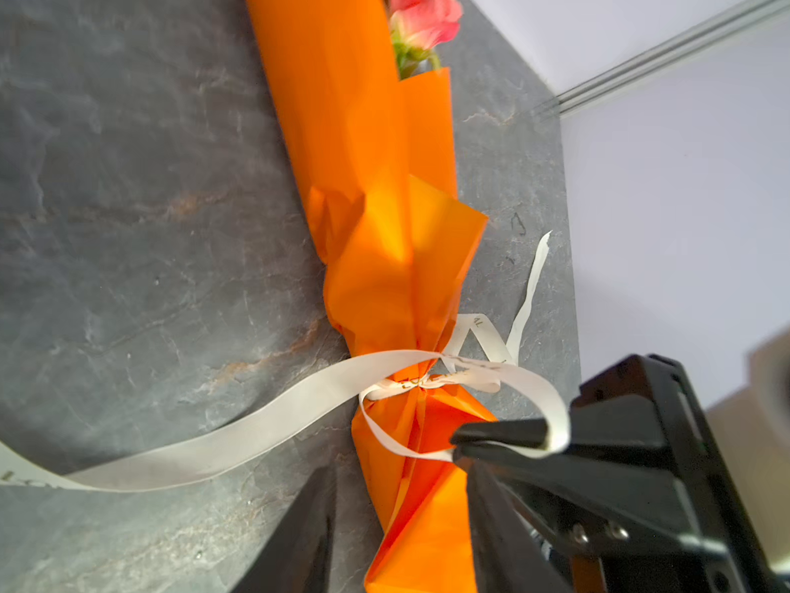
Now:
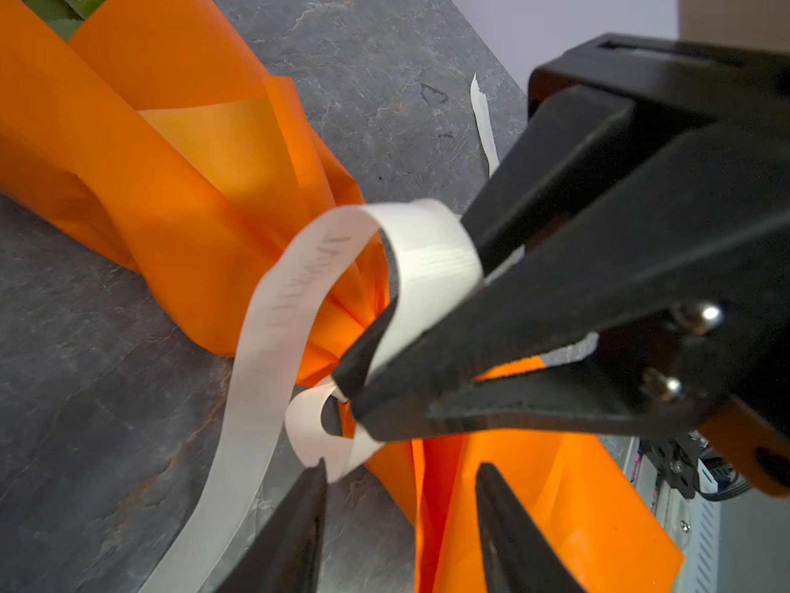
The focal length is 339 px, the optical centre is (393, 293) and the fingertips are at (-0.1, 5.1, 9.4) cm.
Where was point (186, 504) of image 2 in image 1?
[254, 396]
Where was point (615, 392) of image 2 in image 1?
[557, 519]
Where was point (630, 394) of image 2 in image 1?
[562, 526]
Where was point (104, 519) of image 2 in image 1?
[211, 370]
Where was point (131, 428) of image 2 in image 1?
[251, 324]
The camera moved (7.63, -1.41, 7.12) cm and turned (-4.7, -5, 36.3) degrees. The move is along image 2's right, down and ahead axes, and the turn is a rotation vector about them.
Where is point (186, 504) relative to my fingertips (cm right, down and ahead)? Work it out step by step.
Match in image 1: (254, 396)
Lens distortion: small
With the camera's turn undone = (254, 396) rotated by (4.7, 5, -36.3) degrees = (363, 416)
Parallax in x = 363 − 186 = 177 px
Pixels from centre = 363 − 393 = -30 px
Depth = (focal length × move right − pixels from centre × move ahead) ÷ parallax = (339 × 7.63 − (-30) × 7.12) ÷ 177 = (2586.57 − (-213.6)) ÷ 177 = 2800.17 ÷ 177 = 15.8 cm
Right of the camera ≈ -9.7 cm
Down from the camera ≈ 9.2 cm
Offset = (right, down, depth) − fingertips = (-9.7, 9.2, 15.8) − (-0.1, 5.1, 9.4) = (-9.6, 4.1, 6.4) cm
If I closed now, would that point be between the fingertips? no
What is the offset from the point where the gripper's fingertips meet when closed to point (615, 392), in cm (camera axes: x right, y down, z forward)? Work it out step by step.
Match in image 1: (557, 519)
Lens distortion: small, but non-square pixels can throw off triangulation
Depth by eye ≈ 8.0 cm
Right of the camera = (x − centre x) × depth ÷ focal length = (615 − 393) × 8.0 ÷ 339 = 5.2 cm
Down from the camera = (y − centre y) × depth ÷ focal length = (392 − 293) × 8.0 ÷ 339 = 2.3 cm
Offset = (right, down, depth) − fingertips = (5.2, 2.3, 8.0) − (-0.1, 5.1, 9.4) = (5.3, -2.8, -1.4) cm
If I closed now, would that point be between the fingertips? no
